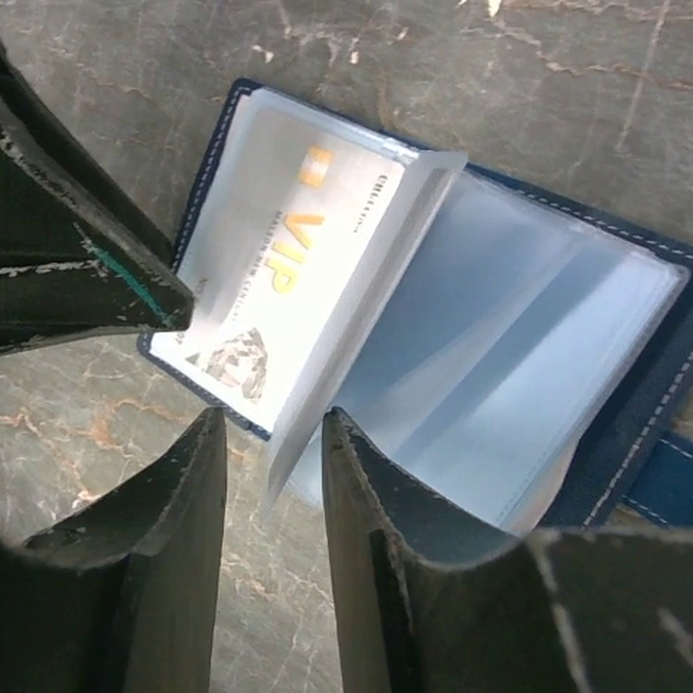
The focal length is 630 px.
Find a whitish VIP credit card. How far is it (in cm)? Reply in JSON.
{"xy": [302, 186], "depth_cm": 18.8}
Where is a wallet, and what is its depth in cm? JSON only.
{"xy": [591, 296], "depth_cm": 15.4}
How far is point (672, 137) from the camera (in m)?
0.152
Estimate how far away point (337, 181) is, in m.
0.183
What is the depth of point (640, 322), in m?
0.149
